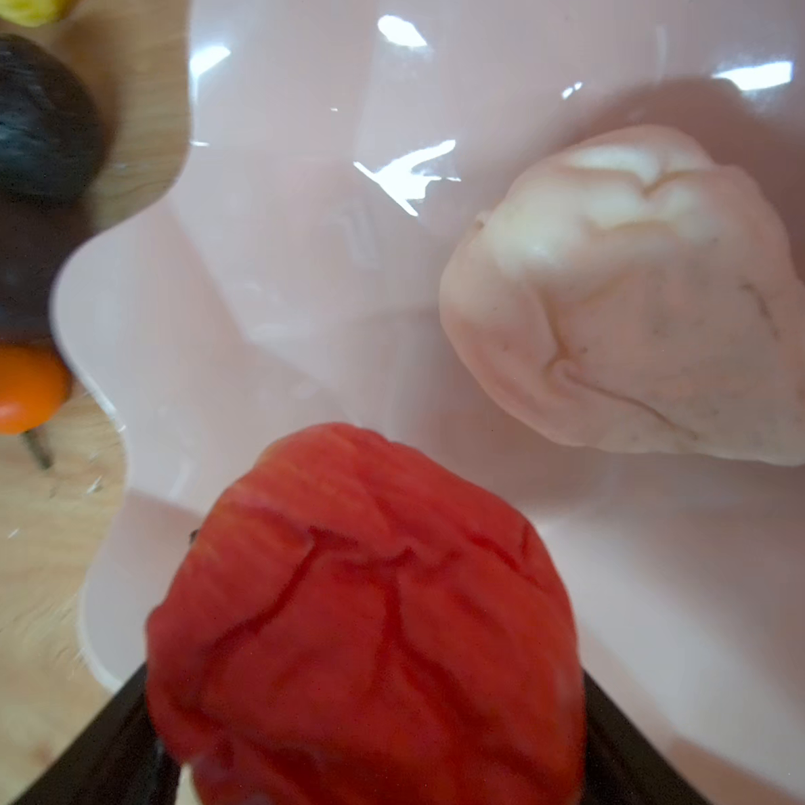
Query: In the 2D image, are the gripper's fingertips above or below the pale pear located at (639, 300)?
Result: below
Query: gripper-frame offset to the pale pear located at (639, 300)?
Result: 5.4 cm to the right / 6.3 cm up / 2.1 cm forward
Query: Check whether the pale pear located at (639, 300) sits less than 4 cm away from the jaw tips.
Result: nope
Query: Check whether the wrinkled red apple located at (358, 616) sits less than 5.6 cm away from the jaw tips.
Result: yep
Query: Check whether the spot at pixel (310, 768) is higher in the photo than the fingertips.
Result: nope
